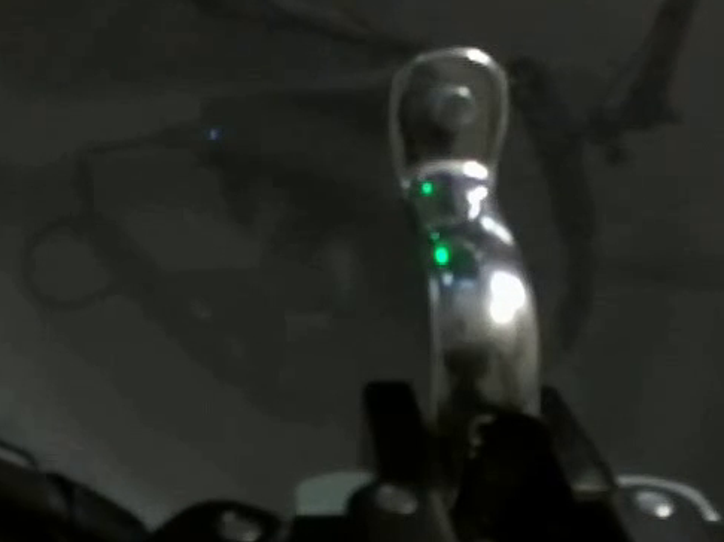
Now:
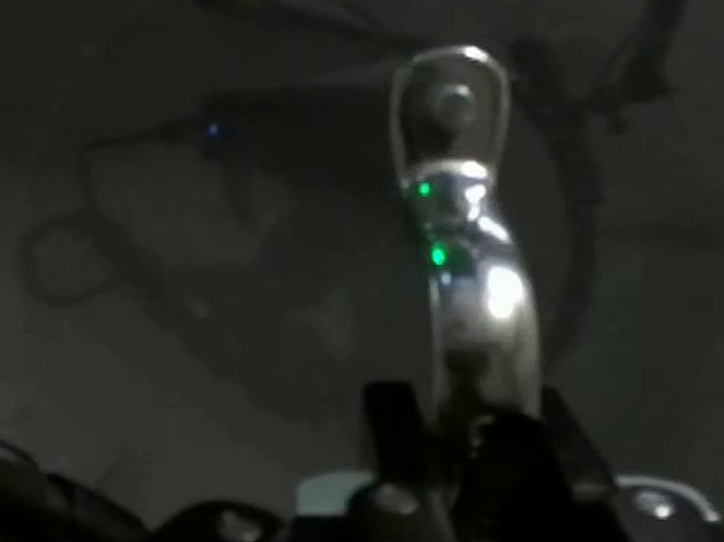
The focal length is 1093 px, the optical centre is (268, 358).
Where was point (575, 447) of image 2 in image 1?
on the gripper
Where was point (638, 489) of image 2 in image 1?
on the gripper
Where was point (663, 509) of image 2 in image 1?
on the gripper
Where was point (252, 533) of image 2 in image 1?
on the gripper
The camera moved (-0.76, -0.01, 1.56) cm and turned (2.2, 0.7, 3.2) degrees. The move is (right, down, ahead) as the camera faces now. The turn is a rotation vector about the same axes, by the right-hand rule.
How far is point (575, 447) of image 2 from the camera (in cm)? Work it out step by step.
Same point in image 1: it moves with the camera, so can't triangulate
Depth by eye ≈ 15.2 cm
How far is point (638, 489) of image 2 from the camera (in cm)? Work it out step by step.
Same point in image 1: it moves with the camera, so can't triangulate
Depth by eye ≈ 13.7 cm
